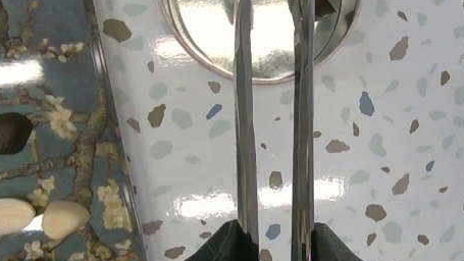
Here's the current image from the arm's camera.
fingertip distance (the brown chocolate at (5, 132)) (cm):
25.1
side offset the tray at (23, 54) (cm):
18.9 left
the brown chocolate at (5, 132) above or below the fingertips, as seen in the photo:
above
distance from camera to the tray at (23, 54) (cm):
29.5
